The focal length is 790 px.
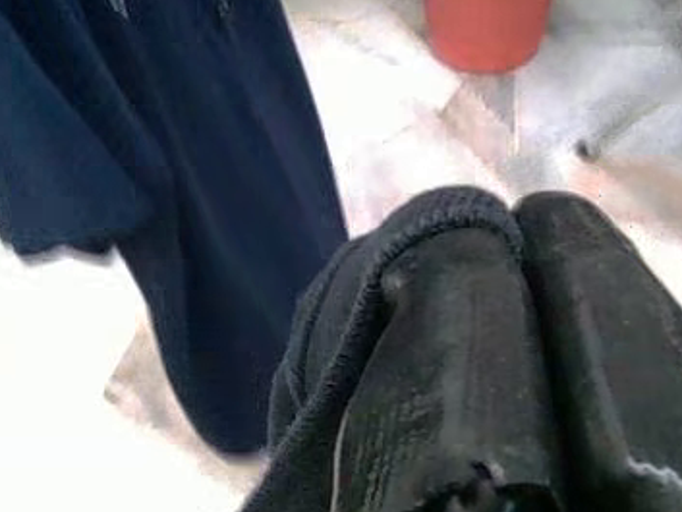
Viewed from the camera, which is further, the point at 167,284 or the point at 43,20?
the point at 167,284

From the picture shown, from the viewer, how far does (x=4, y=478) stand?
855 mm

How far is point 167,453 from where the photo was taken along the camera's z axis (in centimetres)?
85.5

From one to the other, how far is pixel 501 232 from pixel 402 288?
14 millimetres

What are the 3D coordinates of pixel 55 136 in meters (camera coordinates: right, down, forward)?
(-0.137, -0.058, 0.380)

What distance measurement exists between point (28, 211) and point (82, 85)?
6.9 centimetres

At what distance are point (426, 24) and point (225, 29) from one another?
910 mm

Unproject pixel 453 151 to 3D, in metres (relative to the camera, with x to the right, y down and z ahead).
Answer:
(0.164, -0.153, 1.129)

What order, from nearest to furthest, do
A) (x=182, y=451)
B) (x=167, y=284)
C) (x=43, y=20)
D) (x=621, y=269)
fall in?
(x=621, y=269)
(x=43, y=20)
(x=167, y=284)
(x=182, y=451)

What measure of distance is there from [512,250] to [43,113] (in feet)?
1.11

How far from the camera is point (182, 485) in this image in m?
0.83

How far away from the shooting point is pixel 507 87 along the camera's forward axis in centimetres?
121.4

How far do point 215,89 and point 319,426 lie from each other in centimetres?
44.4

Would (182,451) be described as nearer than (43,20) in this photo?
No

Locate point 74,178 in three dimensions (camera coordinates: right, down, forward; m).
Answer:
(-0.133, -0.039, 0.395)

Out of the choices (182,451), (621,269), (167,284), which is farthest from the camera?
(182,451)

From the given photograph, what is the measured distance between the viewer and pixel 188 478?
835mm

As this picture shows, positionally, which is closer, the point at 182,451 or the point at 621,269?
the point at 621,269

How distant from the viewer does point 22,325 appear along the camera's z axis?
3.228ft

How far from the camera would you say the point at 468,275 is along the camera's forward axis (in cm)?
7.3

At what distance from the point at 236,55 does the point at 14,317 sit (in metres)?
0.62

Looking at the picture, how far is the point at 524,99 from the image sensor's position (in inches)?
46.96

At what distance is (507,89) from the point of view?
1.21 meters
